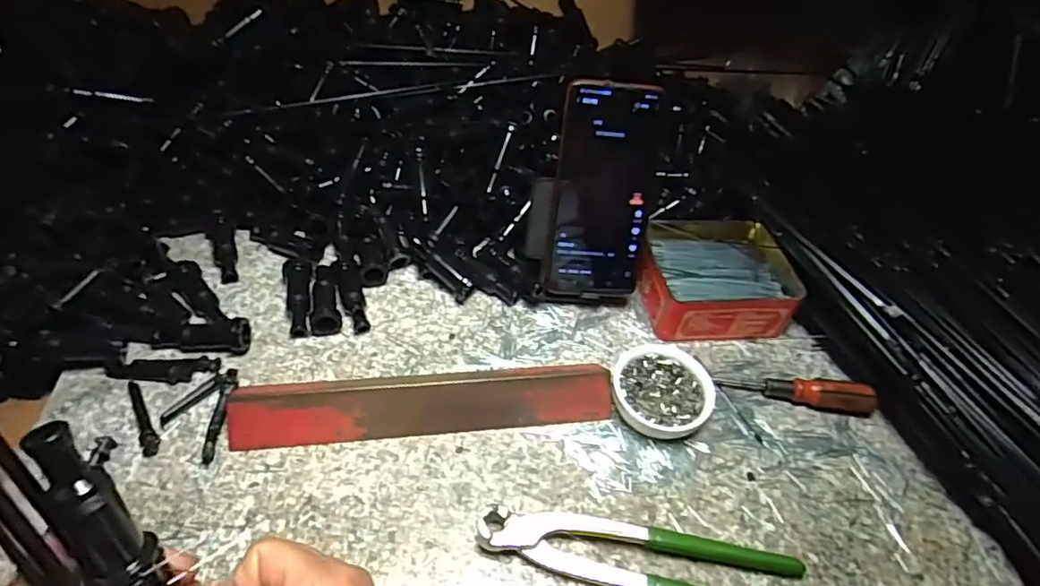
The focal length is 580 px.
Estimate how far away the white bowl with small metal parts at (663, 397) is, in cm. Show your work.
Opposite edges: (610, 392), (715, 391)
True size parallel to the image plane ~ 7.8 cm
Size in pixels = sqrt((715 - 610)**2 + (392 - 391)**2) = 105 px
Depth = focal length * true size / size in pixels = 580 * 7.8 / 105 = 43.1 cm
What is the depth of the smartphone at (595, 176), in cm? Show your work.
Opposite edges: (618, 81), (587, 298)
True size parallel to the image plane ~ 17.2 cm
Size in pixels = sqrt((618 - 587)**2 + (298 - 81)**2) = 219 px
Depth = focal length * true size / size in pixels = 580 * 17.2 / 219 = 45.6 cm
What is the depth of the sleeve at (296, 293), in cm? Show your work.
Opposite edges: (296, 259), (296, 338)
True size parallel to the image plane ~ 6.2 cm
Size in pixels = 338 - 259 = 79 px
Depth = focal length * true size / size in pixels = 580 * 6.2 / 79 = 45.5 cm
